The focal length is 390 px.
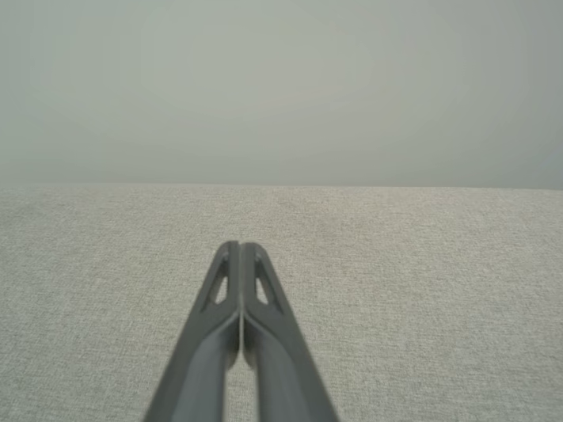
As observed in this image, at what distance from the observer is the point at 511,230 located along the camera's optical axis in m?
0.378

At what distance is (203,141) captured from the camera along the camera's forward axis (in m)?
0.676

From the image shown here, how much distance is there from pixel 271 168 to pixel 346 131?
139 mm

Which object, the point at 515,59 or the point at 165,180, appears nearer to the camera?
the point at 515,59

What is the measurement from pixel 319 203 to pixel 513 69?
36.9cm

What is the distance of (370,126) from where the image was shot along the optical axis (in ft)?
2.090

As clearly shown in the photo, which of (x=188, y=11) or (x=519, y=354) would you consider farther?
(x=188, y=11)

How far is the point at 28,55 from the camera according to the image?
24.11 inches

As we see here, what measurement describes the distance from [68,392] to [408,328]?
221 millimetres

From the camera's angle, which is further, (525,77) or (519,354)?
(525,77)

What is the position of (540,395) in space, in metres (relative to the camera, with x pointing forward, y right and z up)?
(0.233, 0.145, -0.104)

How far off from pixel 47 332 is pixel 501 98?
64.1 cm

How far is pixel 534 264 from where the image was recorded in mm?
334

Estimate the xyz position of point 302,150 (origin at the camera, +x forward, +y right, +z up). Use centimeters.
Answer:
(66.8, 3.3, 10.3)

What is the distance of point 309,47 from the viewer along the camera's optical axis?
0.579 meters

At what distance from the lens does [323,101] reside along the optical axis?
0.621 metres

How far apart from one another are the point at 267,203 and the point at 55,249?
0.704ft

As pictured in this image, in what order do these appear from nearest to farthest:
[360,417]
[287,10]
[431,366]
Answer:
[360,417] < [431,366] < [287,10]

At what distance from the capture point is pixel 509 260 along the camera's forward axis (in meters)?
0.336

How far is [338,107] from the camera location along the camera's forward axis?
62.4cm

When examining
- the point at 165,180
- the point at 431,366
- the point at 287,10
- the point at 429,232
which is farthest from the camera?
the point at 165,180

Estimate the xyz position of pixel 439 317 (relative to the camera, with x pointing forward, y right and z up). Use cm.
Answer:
(28.0, 10.6, -7.3)

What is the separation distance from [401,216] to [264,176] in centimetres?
35.0
